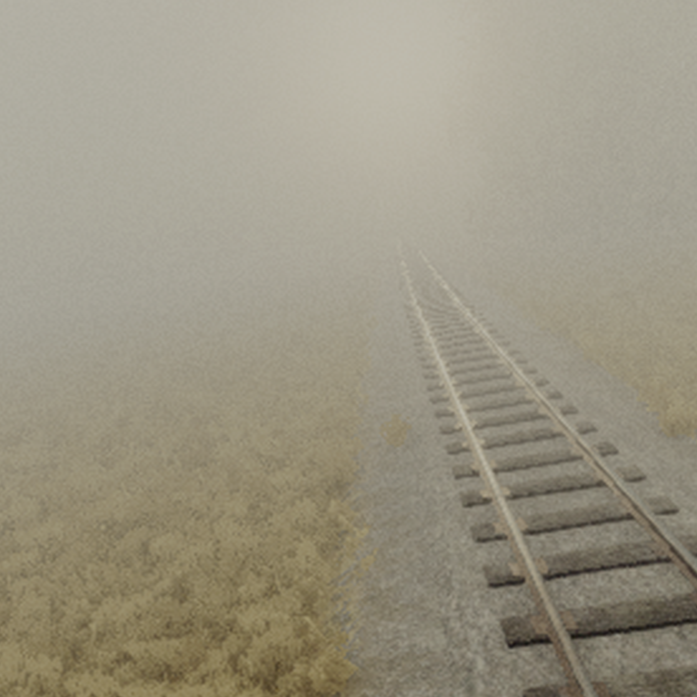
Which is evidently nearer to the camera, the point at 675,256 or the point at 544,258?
the point at 675,256

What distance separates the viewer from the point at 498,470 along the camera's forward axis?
12246mm

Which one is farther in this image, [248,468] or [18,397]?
[18,397]

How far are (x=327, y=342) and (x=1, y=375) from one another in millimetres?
16918

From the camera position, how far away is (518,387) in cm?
1702

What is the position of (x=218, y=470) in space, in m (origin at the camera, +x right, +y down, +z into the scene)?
(-2.64, 2.51, 16.13)

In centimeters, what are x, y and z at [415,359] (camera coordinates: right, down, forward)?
(182, 38, 2222)

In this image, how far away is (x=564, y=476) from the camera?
11520 millimetres

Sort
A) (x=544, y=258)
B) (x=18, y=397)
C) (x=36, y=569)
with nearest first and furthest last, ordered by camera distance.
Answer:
(x=36, y=569)
(x=18, y=397)
(x=544, y=258)

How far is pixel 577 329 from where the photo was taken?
77.4ft

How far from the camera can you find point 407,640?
27.0 ft

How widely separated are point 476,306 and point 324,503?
60.1 feet

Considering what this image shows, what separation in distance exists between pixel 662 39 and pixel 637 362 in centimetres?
2451

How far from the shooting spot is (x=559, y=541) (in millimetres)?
9567

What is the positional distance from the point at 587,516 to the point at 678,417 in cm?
393

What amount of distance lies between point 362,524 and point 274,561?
144cm

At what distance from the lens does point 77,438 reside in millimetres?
21264

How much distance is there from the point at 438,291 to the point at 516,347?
15379mm

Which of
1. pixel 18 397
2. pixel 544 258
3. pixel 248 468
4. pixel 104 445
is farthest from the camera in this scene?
pixel 544 258

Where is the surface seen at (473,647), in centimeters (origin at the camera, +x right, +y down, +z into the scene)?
(121, 292, 769)

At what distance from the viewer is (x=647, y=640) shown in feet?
23.8
